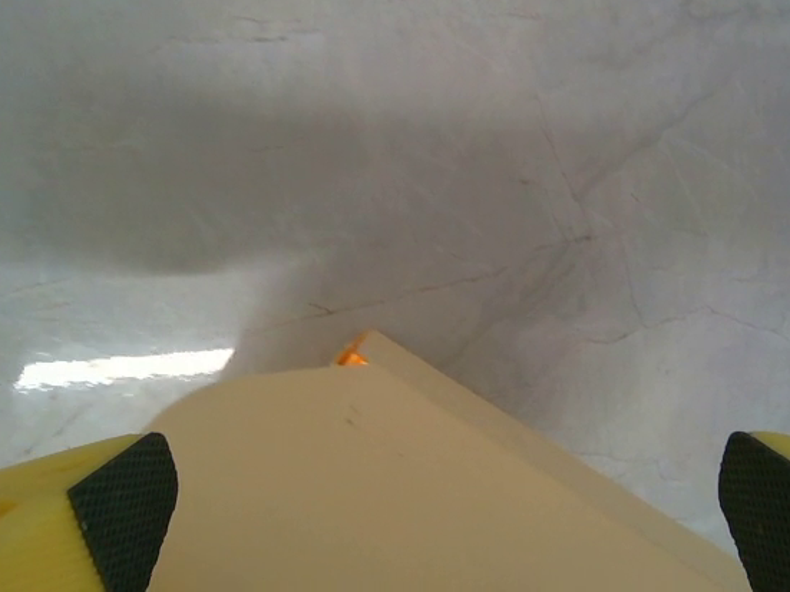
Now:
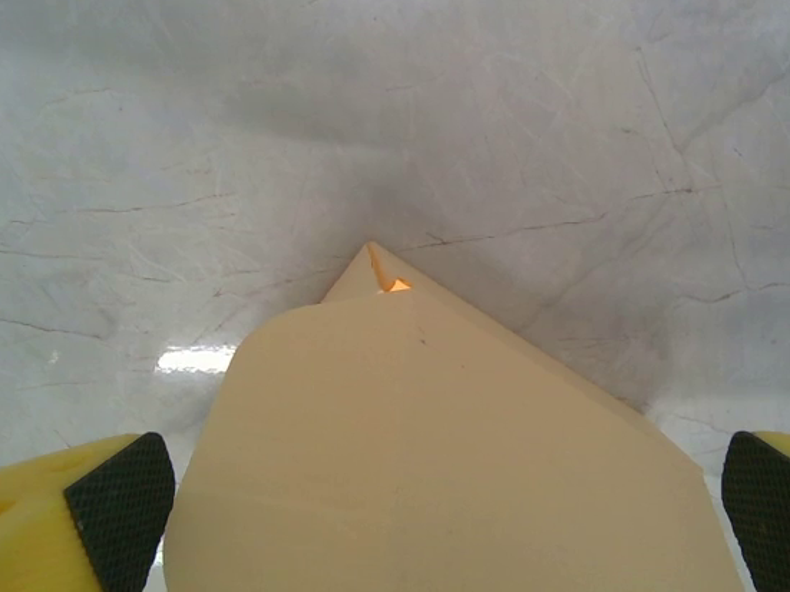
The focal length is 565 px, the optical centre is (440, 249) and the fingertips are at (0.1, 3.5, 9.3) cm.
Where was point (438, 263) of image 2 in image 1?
[324, 333]
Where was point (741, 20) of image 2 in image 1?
[638, 67]
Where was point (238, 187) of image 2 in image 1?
[70, 271]
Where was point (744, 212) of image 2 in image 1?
[641, 255]
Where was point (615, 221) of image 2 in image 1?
[515, 274]
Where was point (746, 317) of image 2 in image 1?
[642, 353]
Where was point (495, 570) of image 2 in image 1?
out of view
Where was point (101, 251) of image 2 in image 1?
out of view
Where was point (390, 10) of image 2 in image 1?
[253, 60]
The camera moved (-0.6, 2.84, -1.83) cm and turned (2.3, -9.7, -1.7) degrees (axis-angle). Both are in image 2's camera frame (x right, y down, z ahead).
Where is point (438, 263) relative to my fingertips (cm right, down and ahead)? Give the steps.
Same point in image 1: (324, 333)
Lens distortion: small
With the camera's turn undone = (324, 333) rotated by (-2.3, 9.7, 1.7) degrees = (418, 352)
Shift in y = 352 − 263 = 89 px
Pixels from centre = 352 − 249 = 103 px
Depth = (focal length × move down − pixels from centre × move ahead) / shift = (565 × 2.84 − 103 × (-1.83)) / 89 = (1604.6 − (-188.49)) / 89 = 1793.09 / 89 = 20.1 cm
Right of the camera = (x − centre x) × depth / focal length = (438 − 440) × 20.1 / 565 = -0.1 cm
Down from the camera = (y − centre y) × depth / focal length = (263 − 249) × 20.1 / 565 = 0.5 cm
From the fingertips = (right, down, depth) − fingertips = (-0.1, 0.5, 20.1) − (0.1, 3.5, 9.3) = (-0.2, -3.0, 10.8) cm
Between the fingers? no
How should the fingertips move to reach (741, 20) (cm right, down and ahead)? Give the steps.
Same point in image 1: (638, 67)
Lens distortion: small
With the camera's turn undone = (638, 67) rotated by (-2.3, 9.7, 1.7) degrees = (756, 86)
Shift in y = 86 − 20 = 66 px
Pixels from centre = 86 − 249 = -163 px
Depth = (focal length × move down − pixels from centre × move ahead) / shift = (565 × 2.84 − (-163) × (-1.83)) / 66 = (1604.6 − 298.29) / 66 = 1306.31 / 66 = 19.8 cm
Right of the camera ≈ 10.8 cm
Down from the camera ≈ -8.1 cm
From the fingertips = (right, down, depth) − fingertips = (10.8, -8.1, 19.8) − (0.1, 3.5, 9.3) = (10.7, -11.6, 10.5) cm
Between the fingers? no
